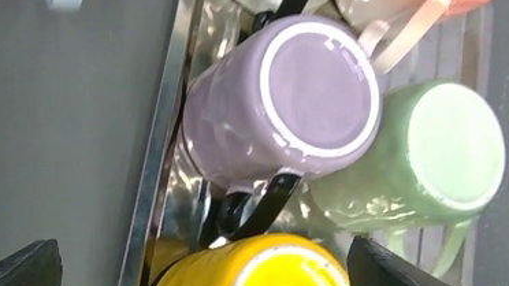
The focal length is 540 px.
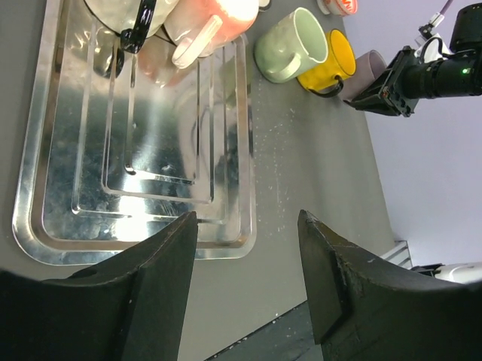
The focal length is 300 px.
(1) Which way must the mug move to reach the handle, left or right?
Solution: left
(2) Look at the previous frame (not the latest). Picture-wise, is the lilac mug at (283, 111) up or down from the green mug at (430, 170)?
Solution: up
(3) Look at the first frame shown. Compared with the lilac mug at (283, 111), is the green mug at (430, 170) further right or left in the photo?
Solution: right
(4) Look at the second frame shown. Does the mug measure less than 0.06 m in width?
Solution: No.
